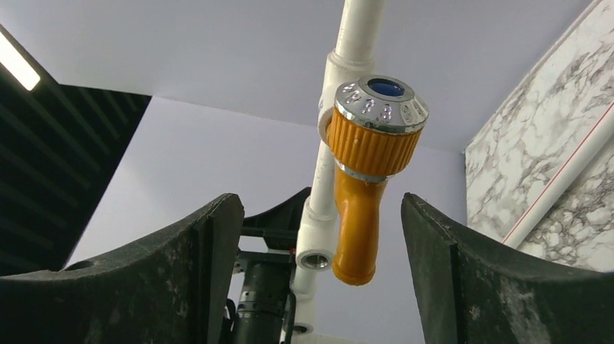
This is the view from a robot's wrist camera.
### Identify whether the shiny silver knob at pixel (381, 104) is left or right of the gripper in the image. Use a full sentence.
To bring the tool in line with the shiny silver knob at pixel (381, 104), nudge it right.

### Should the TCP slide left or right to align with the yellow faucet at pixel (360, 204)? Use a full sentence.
From the hand's current position, the yellow faucet at pixel (360, 204) is to the right.

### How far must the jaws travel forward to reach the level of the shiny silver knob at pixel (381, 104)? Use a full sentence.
Ignoring sideways offset, the shiny silver knob at pixel (381, 104) is ahead of the fingertips along the gripper's pointing direction by 19 millimeters.

